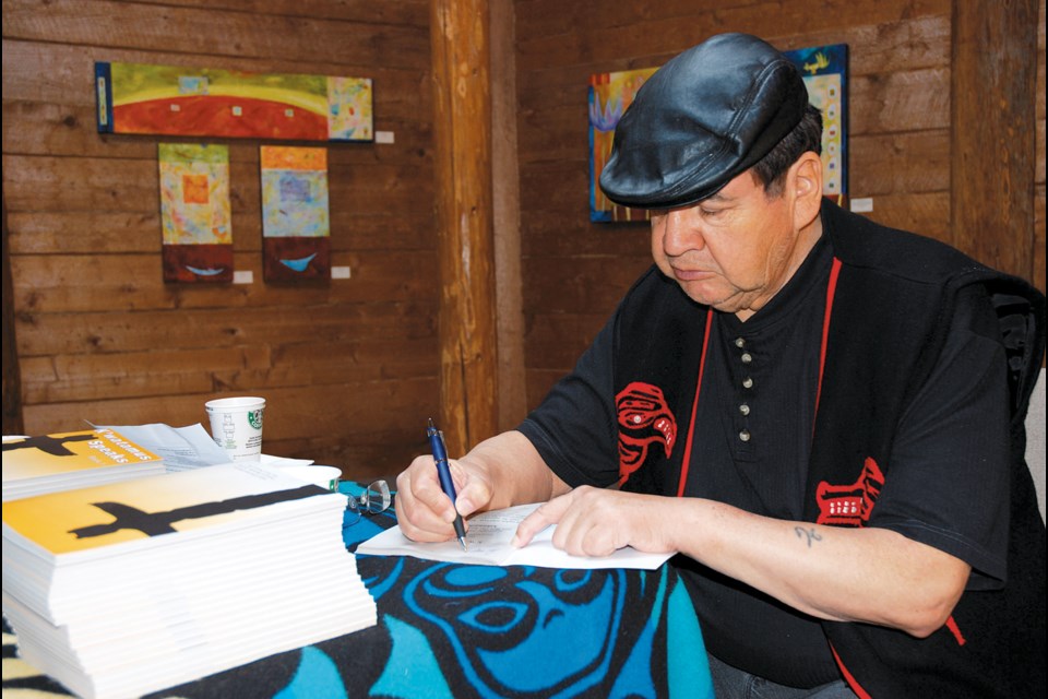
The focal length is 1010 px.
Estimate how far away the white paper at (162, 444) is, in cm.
118.0
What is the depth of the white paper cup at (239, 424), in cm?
133.7
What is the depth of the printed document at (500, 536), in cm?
113.8
